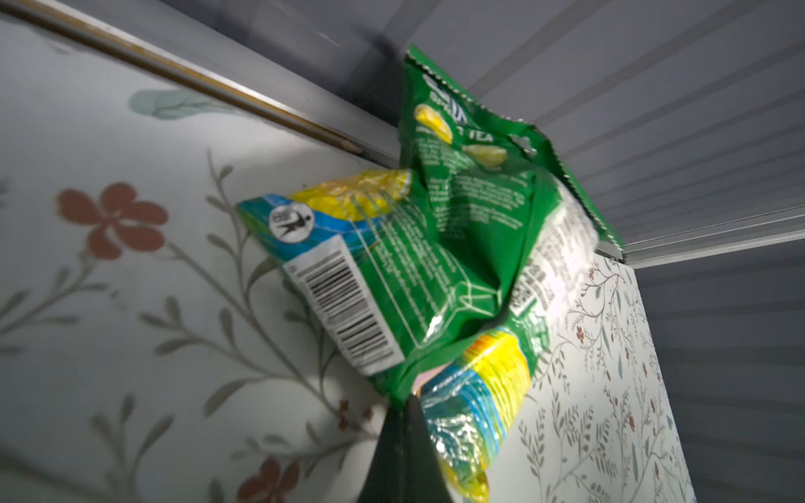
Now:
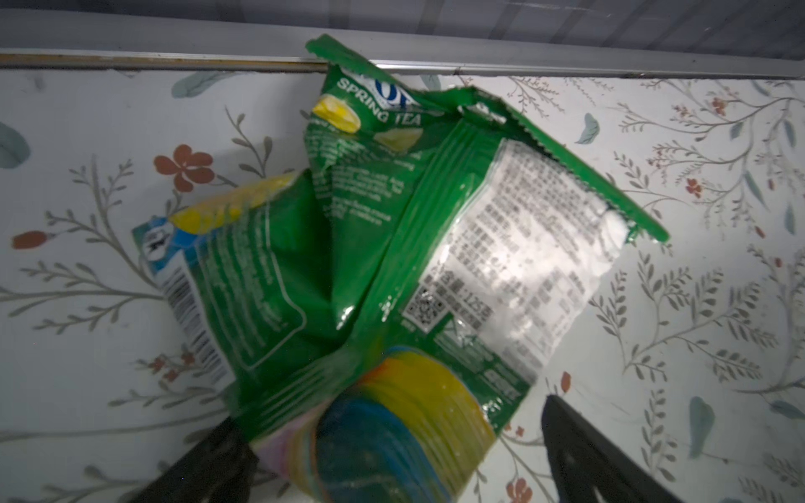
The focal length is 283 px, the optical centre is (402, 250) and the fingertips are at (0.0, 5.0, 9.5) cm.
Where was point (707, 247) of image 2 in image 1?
[586, 387]
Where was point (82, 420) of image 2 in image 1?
out of view
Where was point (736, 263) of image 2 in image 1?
[599, 402]
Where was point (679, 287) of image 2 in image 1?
[573, 423]
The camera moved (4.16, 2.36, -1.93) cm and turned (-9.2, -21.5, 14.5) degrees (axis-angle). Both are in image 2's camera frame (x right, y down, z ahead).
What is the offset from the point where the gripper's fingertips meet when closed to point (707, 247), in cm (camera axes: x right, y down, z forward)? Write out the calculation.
Match in image 1: (586, 387)
Lens distortion: small
With the camera's turn undone = (586, 387) rotated by (9.2, 21.5, -14.5) degrees = (816, 298)
Shift in x = 816 - 707 = 109 px
Pixels from centre = 816 - 402 = 414 px
Depth = (focal length * move right - pixels from centre * move ahead) / shift = (283 * 4.16 - 414 * (-1.93)) / 109 = (1177.28 - (-799.02)) / 109 = 1976.3 / 109 = 18.1 cm
Right of the camera: about 19.7 cm
Down from the camera: about -0.2 cm
Offset = (right, down, depth) - fingertips = (19.7, -0.2, 18.1) - (0.0, 5.0, 9.5) = (19.7, -5.2, 8.6) cm
Between the fingers? no
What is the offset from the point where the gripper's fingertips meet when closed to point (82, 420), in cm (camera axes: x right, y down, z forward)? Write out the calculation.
Match in image 1: out of view, so can't triangulate
Depth by eye: about 8.4 cm
Right of the camera: about -9.6 cm
Down from the camera: about 4.7 cm
Offset = (right, down, depth) - fingertips = (-9.6, 4.7, 8.4) - (0.0, 5.0, 9.5) = (-9.6, -0.3, -1.1) cm
Between the fingers? no
